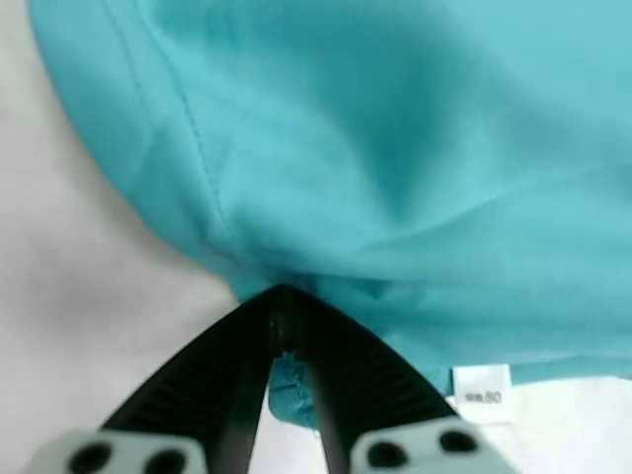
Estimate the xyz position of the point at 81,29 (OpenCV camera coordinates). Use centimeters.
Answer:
(-5.5, -4.9, 10.6)

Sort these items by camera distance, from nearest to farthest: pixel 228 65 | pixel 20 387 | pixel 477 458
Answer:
pixel 477 458 → pixel 228 65 → pixel 20 387

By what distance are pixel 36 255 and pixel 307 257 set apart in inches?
3.05

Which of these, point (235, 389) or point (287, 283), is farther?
point (287, 283)

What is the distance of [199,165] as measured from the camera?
0.377ft

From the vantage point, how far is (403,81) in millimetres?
118

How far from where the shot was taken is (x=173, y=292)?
130 millimetres

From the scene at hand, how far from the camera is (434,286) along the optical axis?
0.132 m

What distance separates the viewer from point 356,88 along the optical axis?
0.117 metres

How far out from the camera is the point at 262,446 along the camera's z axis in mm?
146

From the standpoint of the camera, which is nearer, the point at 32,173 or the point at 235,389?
the point at 235,389

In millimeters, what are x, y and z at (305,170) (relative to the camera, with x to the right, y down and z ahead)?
(-3, -18, 120)

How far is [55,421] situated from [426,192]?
13.8 centimetres

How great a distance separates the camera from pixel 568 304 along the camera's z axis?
13.3cm

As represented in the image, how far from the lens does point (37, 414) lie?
14.5cm
